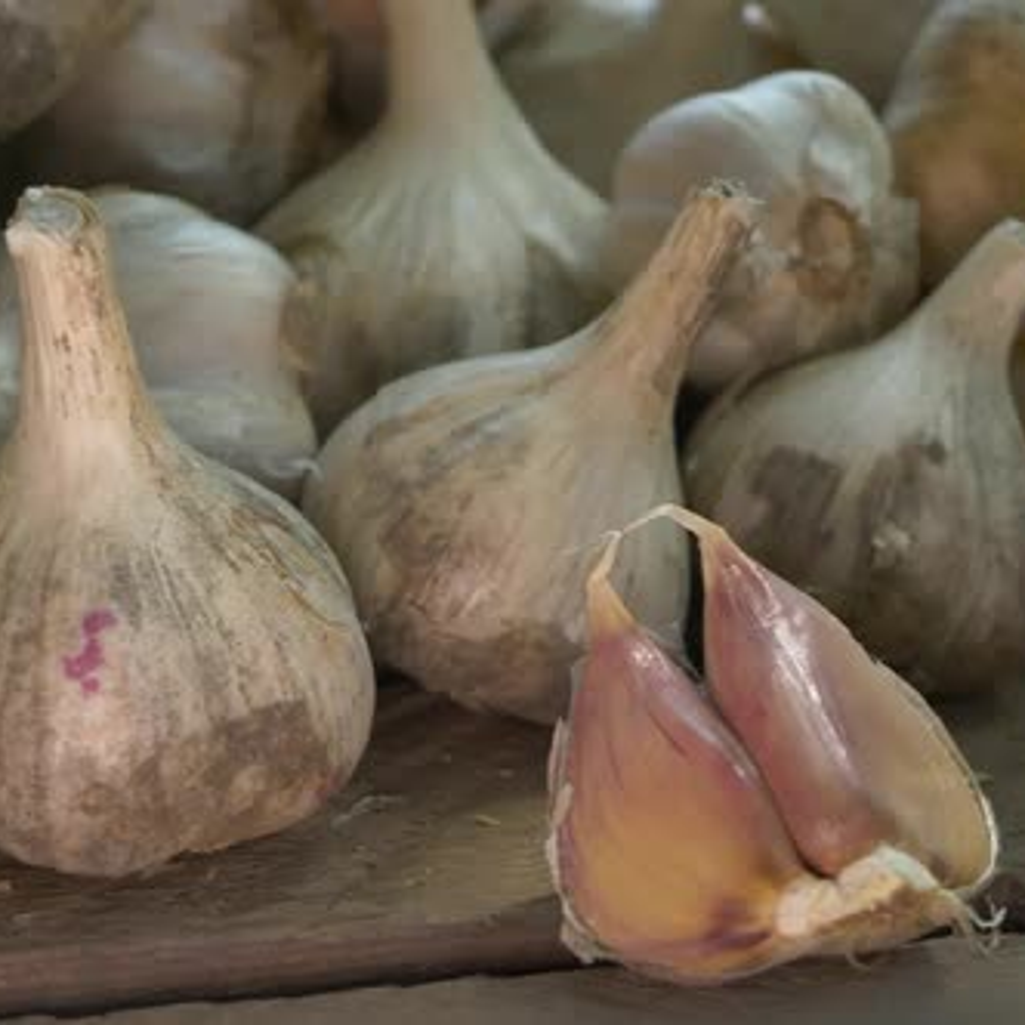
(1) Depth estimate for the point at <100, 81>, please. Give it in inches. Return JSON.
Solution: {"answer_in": 17.1}
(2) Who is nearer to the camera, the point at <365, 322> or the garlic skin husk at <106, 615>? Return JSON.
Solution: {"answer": "garlic skin husk at <106, 615>"}
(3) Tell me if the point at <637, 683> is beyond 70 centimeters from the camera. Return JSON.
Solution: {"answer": false}
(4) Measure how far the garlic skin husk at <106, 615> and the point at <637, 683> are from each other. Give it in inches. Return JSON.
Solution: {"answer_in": 2.2}
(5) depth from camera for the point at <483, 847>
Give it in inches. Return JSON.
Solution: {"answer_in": 14.3}
